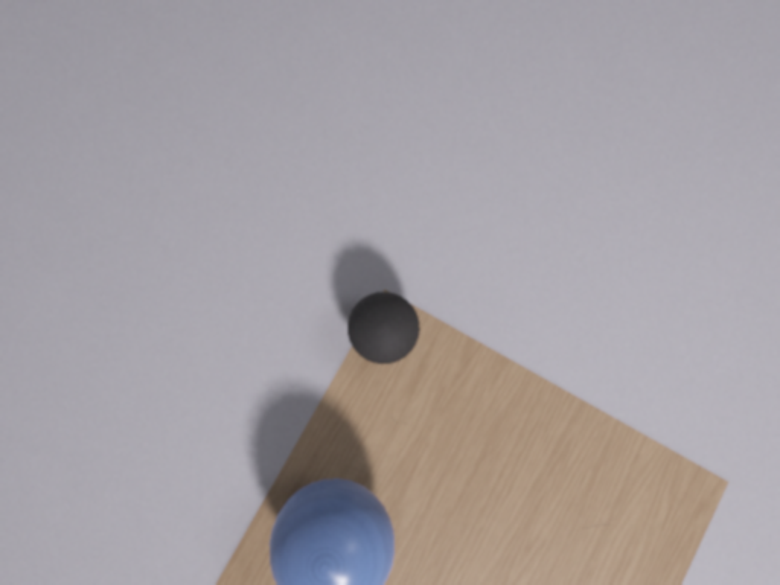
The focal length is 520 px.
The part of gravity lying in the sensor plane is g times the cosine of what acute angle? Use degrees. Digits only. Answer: 82
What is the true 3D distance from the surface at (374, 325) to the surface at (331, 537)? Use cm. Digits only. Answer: 10.7
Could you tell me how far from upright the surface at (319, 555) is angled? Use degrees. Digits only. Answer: 79
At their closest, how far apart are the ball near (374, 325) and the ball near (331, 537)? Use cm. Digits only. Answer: 6.6
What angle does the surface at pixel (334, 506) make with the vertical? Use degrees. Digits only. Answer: 39
